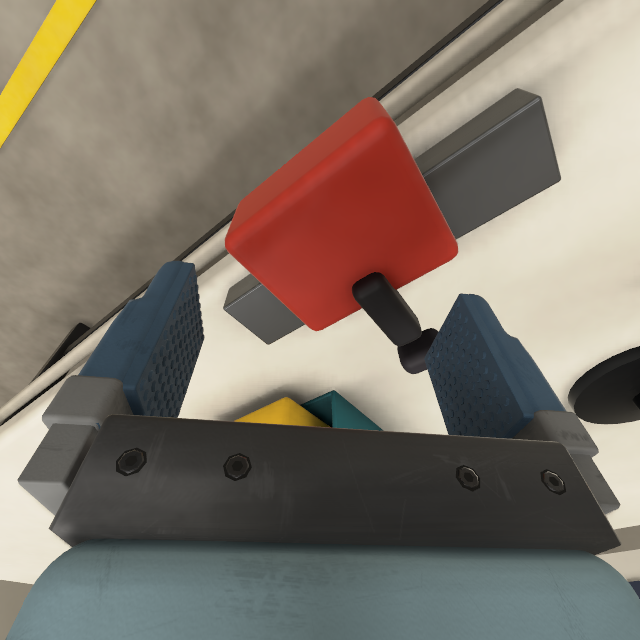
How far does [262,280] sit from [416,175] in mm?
84

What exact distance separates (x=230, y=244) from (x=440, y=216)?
95 mm

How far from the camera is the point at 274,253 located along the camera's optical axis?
155mm

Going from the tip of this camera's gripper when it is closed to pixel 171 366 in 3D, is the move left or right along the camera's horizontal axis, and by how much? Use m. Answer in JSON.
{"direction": "left", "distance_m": 0.046}

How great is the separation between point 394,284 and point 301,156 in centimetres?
7.6

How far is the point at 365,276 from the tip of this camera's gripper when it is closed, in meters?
0.044

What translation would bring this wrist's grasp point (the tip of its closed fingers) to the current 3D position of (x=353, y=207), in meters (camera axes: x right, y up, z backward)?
(0.012, 0.046, -0.009)

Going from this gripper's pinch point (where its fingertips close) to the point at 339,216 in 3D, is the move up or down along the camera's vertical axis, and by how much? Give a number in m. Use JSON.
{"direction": "up", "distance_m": 0.043}

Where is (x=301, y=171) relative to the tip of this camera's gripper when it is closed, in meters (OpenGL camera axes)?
(-0.010, 0.062, -0.010)

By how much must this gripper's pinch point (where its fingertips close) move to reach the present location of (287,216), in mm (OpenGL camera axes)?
(-16, 43, -12)

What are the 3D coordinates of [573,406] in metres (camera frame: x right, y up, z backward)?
(0.276, -0.094, -0.363)

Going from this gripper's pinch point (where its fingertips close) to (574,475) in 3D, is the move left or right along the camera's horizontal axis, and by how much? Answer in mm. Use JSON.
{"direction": "right", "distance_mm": 49}

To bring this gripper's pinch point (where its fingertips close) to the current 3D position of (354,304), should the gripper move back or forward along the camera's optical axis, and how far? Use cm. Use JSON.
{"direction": "forward", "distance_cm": 4.5}

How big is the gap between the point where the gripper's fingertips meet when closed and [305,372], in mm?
212

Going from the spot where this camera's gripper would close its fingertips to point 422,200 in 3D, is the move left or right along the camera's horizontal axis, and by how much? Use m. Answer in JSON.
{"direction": "right", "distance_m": 0.041}

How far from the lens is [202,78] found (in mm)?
806

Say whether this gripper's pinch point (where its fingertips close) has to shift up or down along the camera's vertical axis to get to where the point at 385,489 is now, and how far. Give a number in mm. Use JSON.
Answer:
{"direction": "down", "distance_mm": 32}

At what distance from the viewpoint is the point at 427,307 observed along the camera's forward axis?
27.9 cm

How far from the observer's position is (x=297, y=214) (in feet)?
0.468

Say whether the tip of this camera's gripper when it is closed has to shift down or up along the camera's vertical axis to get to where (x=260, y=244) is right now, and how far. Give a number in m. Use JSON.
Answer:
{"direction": "up", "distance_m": 0.033}
